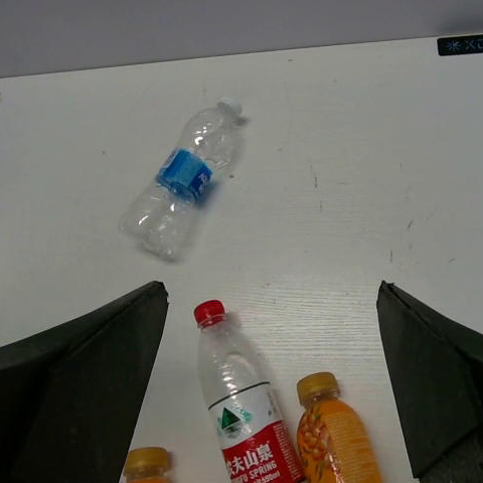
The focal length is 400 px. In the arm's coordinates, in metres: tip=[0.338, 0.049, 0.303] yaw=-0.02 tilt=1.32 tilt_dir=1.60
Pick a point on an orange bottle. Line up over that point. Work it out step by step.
Orange bottle: at (148, 463)
Spot straight below the gripper: (329, 374)
Offset right in the picture ≈ -0.175 m
Offset up in the picture ≈ -0.082 m
Picture right, in the arm's axes = (cos(yaw), sin(yaw)) = (cos(-0.02), sin(-0.02)) = (1.000, -0.020)
Picture up, in the arm's axes = (-sin(yaw), cos(yaw)) = (0.020, 1.000)
Move = offset right × picture right + offset up × picture up = -0.175 × (1.000, -0.020) + (-0.082) × (0.020, 1.000) = (-0.177, -0.079) m
Target = tip + move = (0.338, 0.049) + (-0.177, -0.079) = (0.161, -0.030) m
Distance to move = √((-0.177)² + (-0.079)²) = 0.194 m
Lined up to begin with (within 0.02 m)? 0.194 ≥ 0.02, so no
